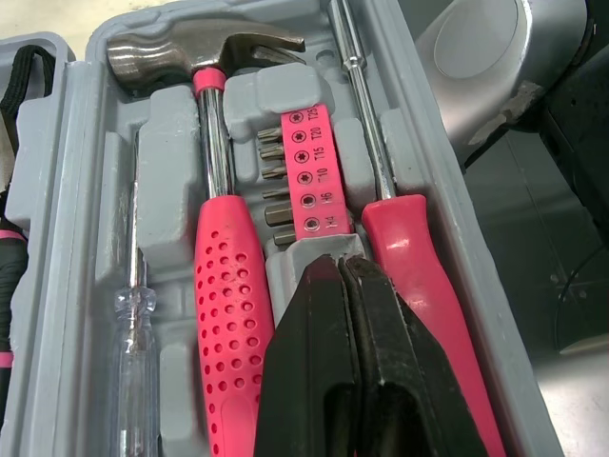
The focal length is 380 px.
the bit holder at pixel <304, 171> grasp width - 0.6 in.
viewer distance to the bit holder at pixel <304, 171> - 4.6 in.
